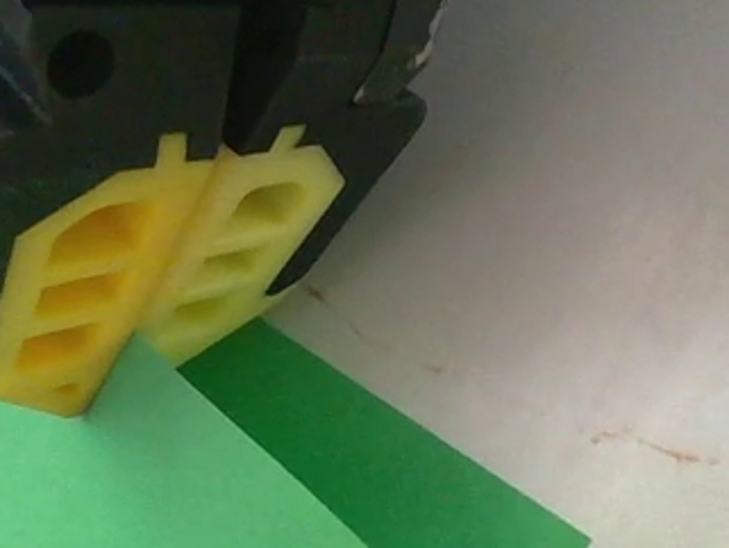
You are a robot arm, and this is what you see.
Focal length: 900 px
distance camera to the point at (632, 194) - 12.8 centimeters
the point at (693, 94) distance from lens - 12.8 centimeters
the point at (260, 112)/the point at (509, 214) farther from lens - the point at (509, 214)
